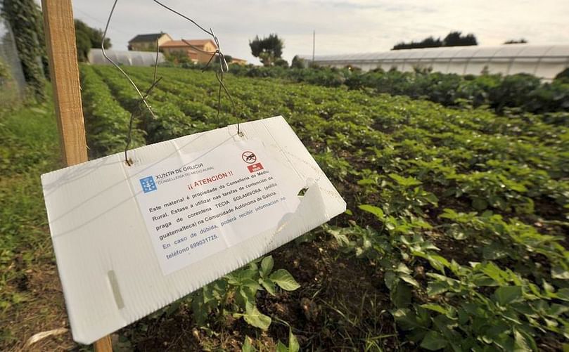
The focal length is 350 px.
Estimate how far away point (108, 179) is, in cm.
60.6
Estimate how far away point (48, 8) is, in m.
0.609
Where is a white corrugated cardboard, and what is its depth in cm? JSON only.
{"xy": [147, 199], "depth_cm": 61.0}
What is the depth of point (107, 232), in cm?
57.1
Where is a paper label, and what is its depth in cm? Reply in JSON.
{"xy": [209, 201], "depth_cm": 64.9}
